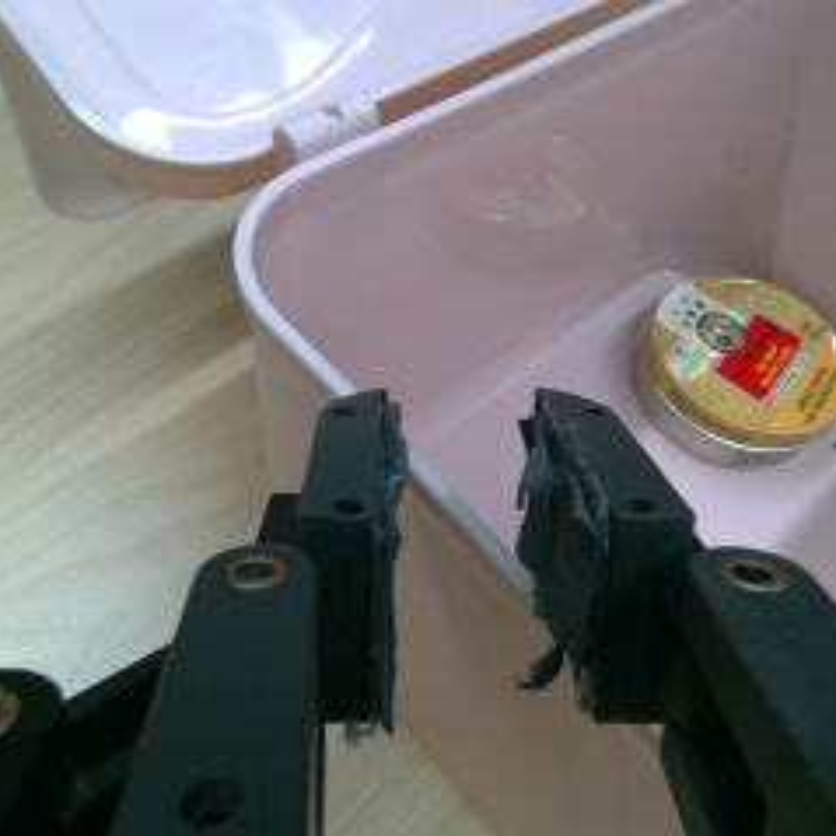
For a two-finger grasp, how wide is the round tin @ [739, 365]? No need to be exact.
Answer: Roughly 6 cm.
Along the viewing direction, how far away is the round tin @ [739, 365]? No need to be exact.
Answer: Somewhere near 25 cm.
